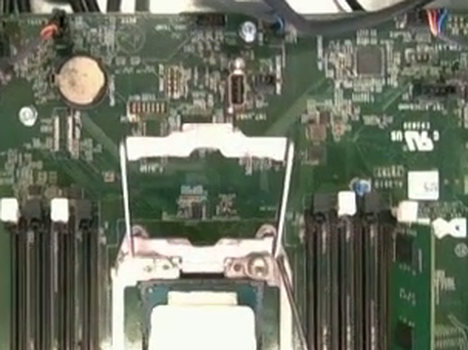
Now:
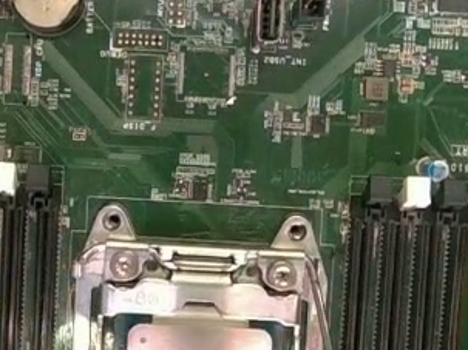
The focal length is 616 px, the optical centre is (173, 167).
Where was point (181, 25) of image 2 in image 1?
[176, 96]
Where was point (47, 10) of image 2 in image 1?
[82, 91]
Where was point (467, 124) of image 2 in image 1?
[384, 153]
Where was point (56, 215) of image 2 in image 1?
[96, 235]
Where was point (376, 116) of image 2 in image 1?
[318, 151]
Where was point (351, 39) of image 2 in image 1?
[297, 98]
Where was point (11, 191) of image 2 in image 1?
[65, 220]
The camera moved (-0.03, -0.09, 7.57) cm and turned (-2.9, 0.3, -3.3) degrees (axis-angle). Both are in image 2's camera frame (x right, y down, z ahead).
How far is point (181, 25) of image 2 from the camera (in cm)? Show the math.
Match in image 1: (176, 96)
Lens distortion: small
Corrected for the turn = (176, 96) rotated by (2.9, -0.3, 3.3) degrees = (178, 64)
Parallax in y = 64 - 25 = 39 px
Pixels from centre = 64 - 167 = -103 px
Depth = (focal length * move down - pixels from centre * move ahead) / parallax = (616 * (-0.09) - (-103) * 7.57) / 39 = (-55.44 - (-779.71)) / 39 = 724.27 / 39 = 18.6 cm
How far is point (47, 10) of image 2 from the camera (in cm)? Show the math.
Match in image 1: (82, 91)
Lens distortion: small
Corrected for the turn = (82, 91) rotated by (2.9, -0.3, 3.3) degrees = (83, 54)
Parallax in y = 54 - 10 = 44 px
Pixels from centre = 54 - 167 = -113 px
Depth = (focal length * move down - pixels from centre * move ahead) / parallax = (616 * (-0.09) - (-113) * 7.57) / 44 = (-55.44 - (-855.41)) / 44 = 799.97 / 44 = 18.2 cm
